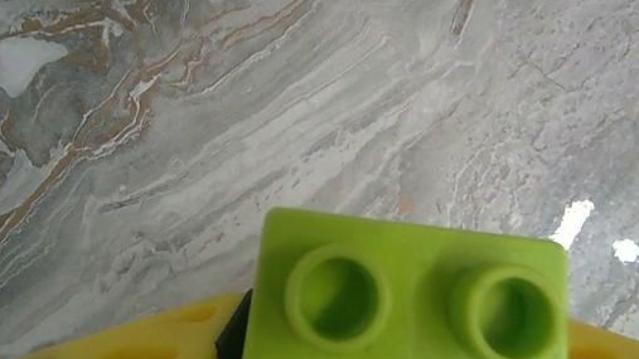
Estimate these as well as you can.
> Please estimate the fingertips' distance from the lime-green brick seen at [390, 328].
2 in
